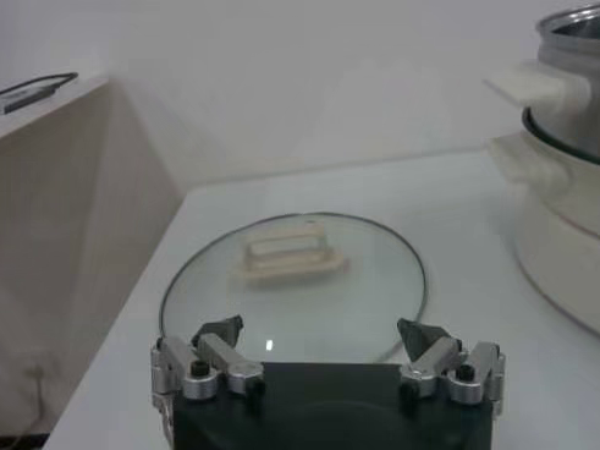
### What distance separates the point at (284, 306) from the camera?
15.9 inches

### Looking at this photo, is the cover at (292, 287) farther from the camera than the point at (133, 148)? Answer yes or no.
no

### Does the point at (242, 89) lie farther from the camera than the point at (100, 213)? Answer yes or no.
no

